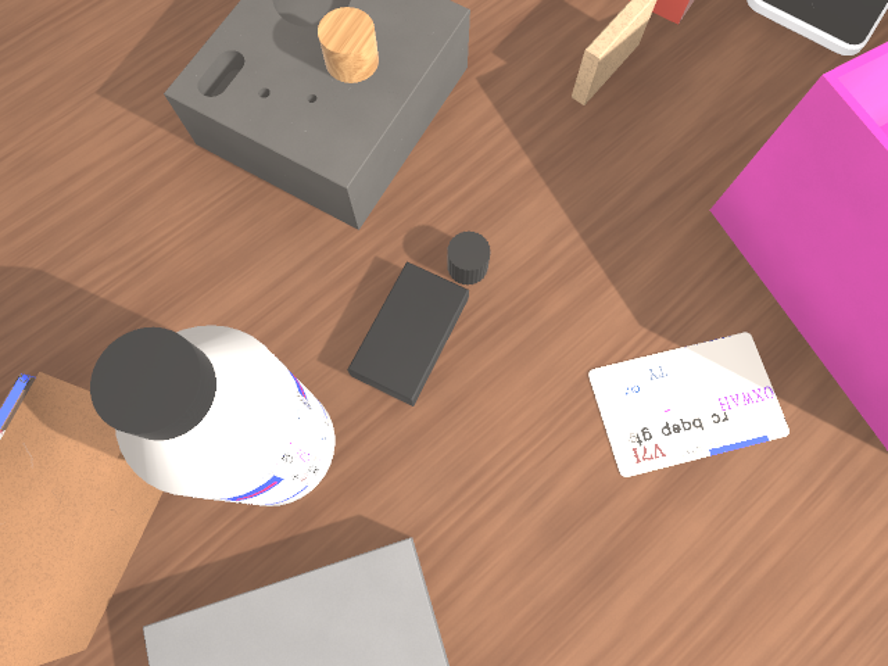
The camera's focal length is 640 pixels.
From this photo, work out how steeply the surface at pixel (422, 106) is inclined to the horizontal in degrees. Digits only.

90

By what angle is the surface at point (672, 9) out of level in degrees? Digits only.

90

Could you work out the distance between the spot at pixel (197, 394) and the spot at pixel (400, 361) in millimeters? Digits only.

138

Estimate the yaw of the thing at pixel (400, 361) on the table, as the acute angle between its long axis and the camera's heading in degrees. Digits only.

26

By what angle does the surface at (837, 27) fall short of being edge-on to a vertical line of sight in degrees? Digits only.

90

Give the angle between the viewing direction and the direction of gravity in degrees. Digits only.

17

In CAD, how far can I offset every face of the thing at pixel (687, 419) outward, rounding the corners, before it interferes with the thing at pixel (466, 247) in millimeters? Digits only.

72

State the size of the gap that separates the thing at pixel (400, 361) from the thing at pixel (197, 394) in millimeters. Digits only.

19

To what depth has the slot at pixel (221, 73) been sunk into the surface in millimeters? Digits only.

14

